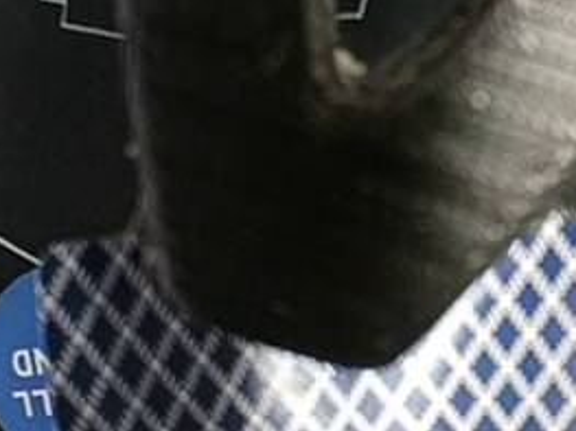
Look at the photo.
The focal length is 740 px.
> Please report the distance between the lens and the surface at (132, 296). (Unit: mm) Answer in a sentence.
The surface at (132, 296) lies at roughly 61 millimeters from the camera.
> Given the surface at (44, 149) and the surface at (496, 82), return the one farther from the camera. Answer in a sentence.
Of the surface at (44, 149) and the surface at (496, 82), the more distant from the viewpoint is the surface at (44, 149).
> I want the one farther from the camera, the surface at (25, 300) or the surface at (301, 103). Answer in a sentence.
Of the pair the surface at (25, 300) and the surface at (301, 103), the one farther out is the surface at (25, 300).
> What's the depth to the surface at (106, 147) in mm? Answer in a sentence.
Looking through the camera, the surface at (106, 147) is about 163 millimeters away.
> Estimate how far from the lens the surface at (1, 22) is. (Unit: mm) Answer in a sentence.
The estimated depth of the surface at (1, 22) from the camera is 175 millimeters.
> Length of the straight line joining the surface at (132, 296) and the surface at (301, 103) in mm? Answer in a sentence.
Measured in 3D, the distance from the surface at (132, 296) to the surface at (301, 103) is 31 millimeters.
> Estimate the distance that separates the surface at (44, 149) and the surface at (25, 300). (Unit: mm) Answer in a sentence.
The surface at (44, 149) and the surface at (25, 300) are 35 millimeters apart.
